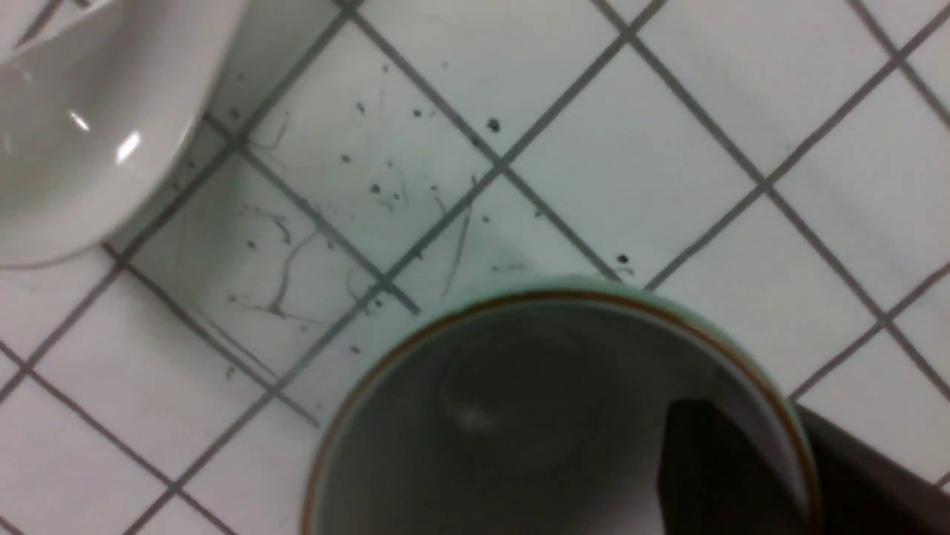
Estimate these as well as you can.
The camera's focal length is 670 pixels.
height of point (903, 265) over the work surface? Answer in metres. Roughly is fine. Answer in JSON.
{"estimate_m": 0.00}
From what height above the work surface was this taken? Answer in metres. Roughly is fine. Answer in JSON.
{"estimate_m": 0.16}
